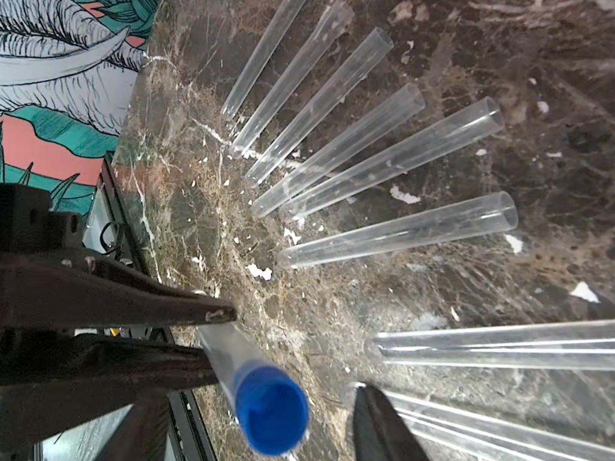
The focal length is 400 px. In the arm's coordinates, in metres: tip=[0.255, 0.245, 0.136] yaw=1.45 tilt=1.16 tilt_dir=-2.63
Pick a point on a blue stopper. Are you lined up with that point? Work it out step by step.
Blue stopper: at (272, 410)
Going straight down, the gripper lands at: (256, 407)
Offset right in the image ≈ 0.006 m
Offset up in the image ≈ 0.001 m
Image right, in the arm's axes = (cos(yaw), sin(yaw)) = (cos(1.45), sin(1.45)) = (0.121, 0.993)
Image up, in the arm's axes = (-sin(yaw), cos(yaw)) = (-0.993, 0.121)
Move = offset right × image right + offset up × image up = 0.006 × (0.121, 0.993) + 0.001 × (-0.993, 0.121) = (0.000, 0.006) m
Target = tip + move = (0.255, 0.245) + (0.000, 0.006) = (0.255, 0.251) m
Distance to move = √(0.000² + 0.006²) = 0.006 m
Lined up (within 0.02 m)? 0.006 < 0.02, so yes
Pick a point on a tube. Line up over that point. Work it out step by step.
Tube: at (484, 215)
Going straight down, the gripper lands at: (256, 407)
Offset right in the image ≈ 0.007 m
Offset up in the image ≈ 0.064 m
Image right, in the arm's axes = (cos(yaw), sin(yaw)) = (cos(1.45), sin(1.45)) = (0.121, 0.993)
Image up, in the arm's axes = (-sin(yaw), cos(yaw)) = (-0.993, 0.121)
Move = offset right × image right + offset up × image up = 0.007 × (0.121, 0.993) + 0.064 × (-0.993, 0.121) = (-0.063, 0.015) m
Target = tip + move = (0.255, 0.245) + (-0.063, 0.015) = (0.192, 0.260) m
Distance to move = √((-0.063)² + 0.015²) = 0.065 m
Lined up before moving (within 0.02 m)? 0.065 ≥ 0.02, so no
